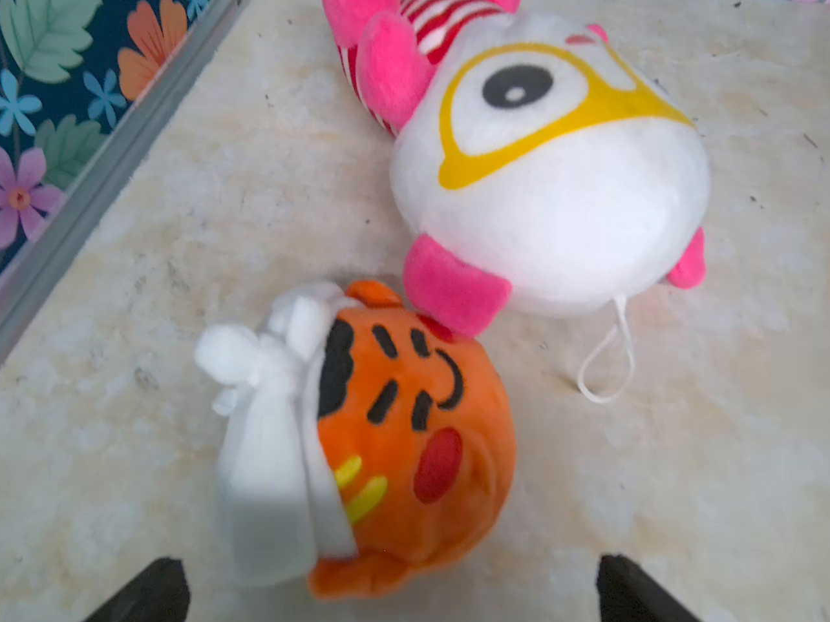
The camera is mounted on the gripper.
I need the approach-axis distance from the fingertips to the orange plush at <365, 466>. A rough figure will do.

~26 mm

If I want the fingers aimed exactly at the orange plush at <365, 466>, how do I shift them without going forward? A rough figure will do.

Left 9 mm; up 6 mm

